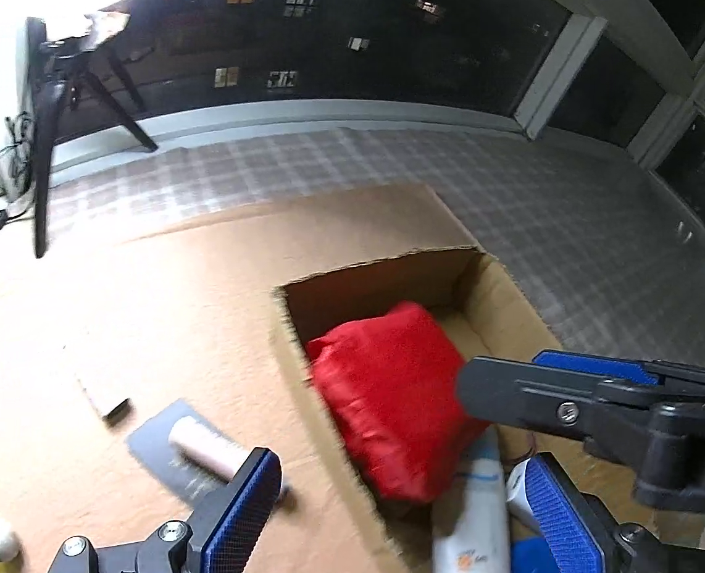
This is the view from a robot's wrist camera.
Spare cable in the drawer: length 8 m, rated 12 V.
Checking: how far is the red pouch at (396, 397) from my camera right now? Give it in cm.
17.8
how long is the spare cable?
8 m
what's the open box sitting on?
It's on a flat sheet of brown cardboard.
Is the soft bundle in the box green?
No, the soft bundle in the box is red.
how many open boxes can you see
Just one.
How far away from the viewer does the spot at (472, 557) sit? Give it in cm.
15.6
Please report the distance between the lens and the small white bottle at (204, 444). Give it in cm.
18.8
